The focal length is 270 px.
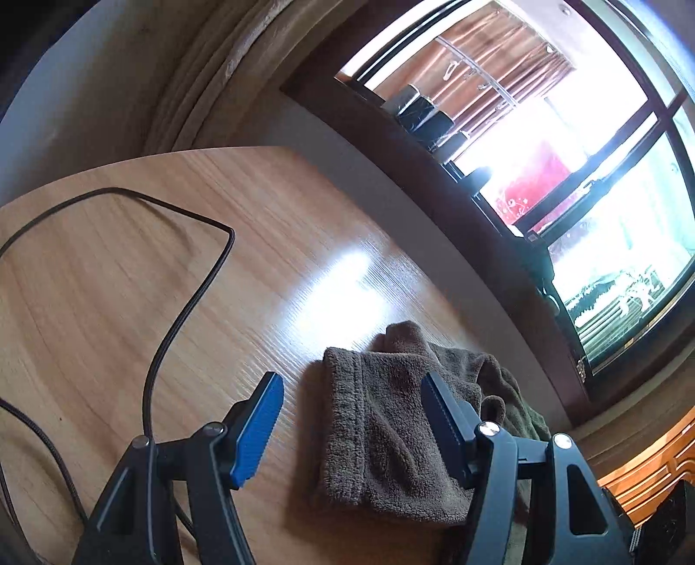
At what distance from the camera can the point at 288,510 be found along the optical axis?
13.0 cm

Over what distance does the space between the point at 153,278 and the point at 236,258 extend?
0.089 meters

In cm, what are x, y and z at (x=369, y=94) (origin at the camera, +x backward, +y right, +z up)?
(-54.8, 5.7, 54.3)

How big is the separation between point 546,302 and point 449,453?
734 millimetres

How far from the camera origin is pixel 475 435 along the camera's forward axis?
0.065 m

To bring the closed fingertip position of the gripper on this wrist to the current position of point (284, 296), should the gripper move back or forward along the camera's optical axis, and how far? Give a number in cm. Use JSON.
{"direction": "forward", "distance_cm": 12.4}

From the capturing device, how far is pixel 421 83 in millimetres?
1402

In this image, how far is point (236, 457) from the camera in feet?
0.201

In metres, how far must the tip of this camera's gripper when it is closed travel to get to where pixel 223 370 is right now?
0.090

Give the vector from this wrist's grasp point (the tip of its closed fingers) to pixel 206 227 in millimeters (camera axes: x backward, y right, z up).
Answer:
(-95, -134, 106)

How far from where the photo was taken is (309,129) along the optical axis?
23.25 inches

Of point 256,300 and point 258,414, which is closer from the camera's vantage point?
point 258,414

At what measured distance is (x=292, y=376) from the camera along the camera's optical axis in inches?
7.94

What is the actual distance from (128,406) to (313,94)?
0.744 metres

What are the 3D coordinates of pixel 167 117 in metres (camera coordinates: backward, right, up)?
(-0.527, -0.537, 0.550)

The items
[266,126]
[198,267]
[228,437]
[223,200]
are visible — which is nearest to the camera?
[228,437]

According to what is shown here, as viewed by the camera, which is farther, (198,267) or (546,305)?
(546,305)

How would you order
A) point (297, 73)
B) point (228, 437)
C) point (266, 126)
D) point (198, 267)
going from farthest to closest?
1. point (266, 126)
2. point (297, 73)
3. point (198, 267)
4. point (228, 437)

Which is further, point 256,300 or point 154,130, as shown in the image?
point 154,130

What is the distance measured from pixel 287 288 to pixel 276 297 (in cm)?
2.3

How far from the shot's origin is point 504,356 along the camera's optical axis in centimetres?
67.9

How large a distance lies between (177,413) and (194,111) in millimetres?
739

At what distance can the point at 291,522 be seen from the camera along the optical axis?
12.5 cm

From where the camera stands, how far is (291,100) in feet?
1.851

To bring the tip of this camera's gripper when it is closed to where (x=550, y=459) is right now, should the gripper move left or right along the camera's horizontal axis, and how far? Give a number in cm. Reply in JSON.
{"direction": "right", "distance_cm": 5.8}

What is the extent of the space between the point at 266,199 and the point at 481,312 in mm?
591

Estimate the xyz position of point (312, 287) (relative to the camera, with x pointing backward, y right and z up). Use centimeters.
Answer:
(-29.3, -3.7, 1.5)
